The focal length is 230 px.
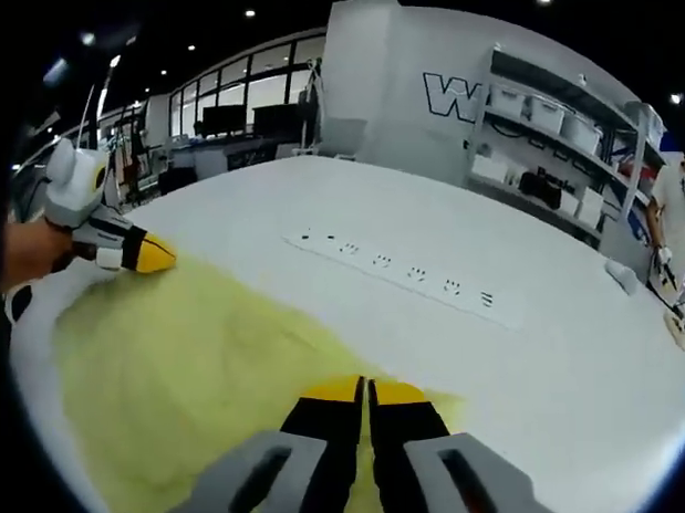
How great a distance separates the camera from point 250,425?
8.9cm

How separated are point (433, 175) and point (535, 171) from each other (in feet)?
3.572

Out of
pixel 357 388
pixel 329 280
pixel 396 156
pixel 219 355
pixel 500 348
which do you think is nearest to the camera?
pixel 357 388

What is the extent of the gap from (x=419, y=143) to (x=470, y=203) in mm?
1901

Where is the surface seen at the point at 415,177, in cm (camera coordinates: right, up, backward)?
(23.5, 26.2, -70.8)

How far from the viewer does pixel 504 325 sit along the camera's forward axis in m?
0.183

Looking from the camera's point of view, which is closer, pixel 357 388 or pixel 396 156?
pixel 357 388

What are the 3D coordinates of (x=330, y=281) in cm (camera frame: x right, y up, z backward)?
(-1.2, -2.4, -22.6)

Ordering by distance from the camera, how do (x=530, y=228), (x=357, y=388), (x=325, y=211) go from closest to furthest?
1. (x=357, y=388)
2. (x=325, y=211)
3. (x=530, y=228)

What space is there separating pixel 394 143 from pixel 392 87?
628 millimetres

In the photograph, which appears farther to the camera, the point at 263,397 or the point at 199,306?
the point at 199,306

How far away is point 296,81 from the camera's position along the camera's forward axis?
2.761m

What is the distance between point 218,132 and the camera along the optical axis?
2174 mm

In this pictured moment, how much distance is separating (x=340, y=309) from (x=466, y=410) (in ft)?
0.426

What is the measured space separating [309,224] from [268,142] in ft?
6.704

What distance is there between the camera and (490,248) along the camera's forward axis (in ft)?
1.057

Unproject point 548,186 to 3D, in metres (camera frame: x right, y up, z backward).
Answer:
(1.499, 0.558, -1.168)

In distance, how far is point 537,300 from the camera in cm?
21.8

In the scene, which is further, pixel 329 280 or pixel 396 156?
pixel 396 156

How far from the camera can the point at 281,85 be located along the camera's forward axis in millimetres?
2886

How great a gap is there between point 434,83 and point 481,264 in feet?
7.729

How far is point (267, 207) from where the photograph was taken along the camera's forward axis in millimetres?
383

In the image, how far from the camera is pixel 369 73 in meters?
1.757
